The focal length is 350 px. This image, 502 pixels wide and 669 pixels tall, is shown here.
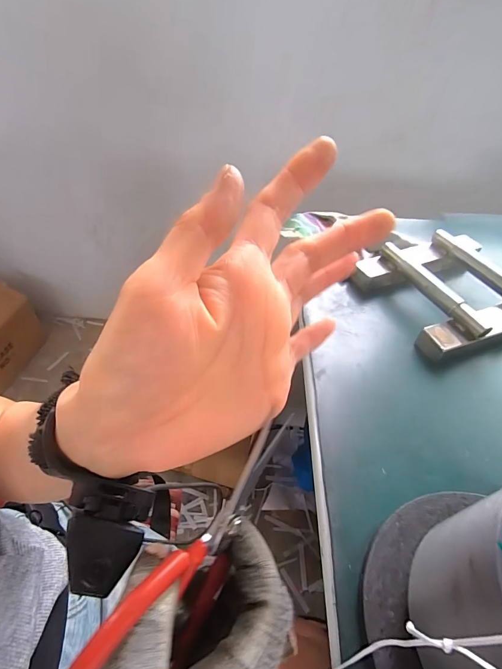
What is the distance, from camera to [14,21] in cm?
90.5

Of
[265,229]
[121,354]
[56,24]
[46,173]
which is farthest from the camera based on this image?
[46,173]

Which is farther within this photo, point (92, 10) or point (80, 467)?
point (92, 10)

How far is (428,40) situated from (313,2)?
250 millimetres

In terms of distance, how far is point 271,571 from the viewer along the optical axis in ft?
0.51

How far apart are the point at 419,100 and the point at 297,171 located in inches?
36.26

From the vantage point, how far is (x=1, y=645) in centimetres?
19.6

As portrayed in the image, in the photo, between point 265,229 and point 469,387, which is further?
point 469,387

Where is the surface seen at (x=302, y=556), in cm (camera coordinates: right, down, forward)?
(13.0, 60.0, 89.6)

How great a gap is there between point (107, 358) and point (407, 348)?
16.19 inches

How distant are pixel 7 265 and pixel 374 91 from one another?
4.369 ft

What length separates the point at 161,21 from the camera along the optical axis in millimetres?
834

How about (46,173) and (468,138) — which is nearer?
(468,138)

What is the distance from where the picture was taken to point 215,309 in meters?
0.13

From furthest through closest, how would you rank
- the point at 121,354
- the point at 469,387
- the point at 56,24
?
the point at 56,24
the point at 469,387
the point at 121,354

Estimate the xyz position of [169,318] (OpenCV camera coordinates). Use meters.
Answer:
(-0.029, -0.004, 0.119)

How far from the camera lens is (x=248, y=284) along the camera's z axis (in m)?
0.14

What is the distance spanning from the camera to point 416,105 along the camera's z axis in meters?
0.90

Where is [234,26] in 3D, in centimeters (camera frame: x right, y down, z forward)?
(-4.7, -67.8, 85.2)

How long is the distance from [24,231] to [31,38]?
60.0 cm

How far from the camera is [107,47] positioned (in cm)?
91.4

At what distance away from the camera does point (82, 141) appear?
114.9 centimetres

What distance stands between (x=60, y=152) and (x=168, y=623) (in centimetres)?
142.0
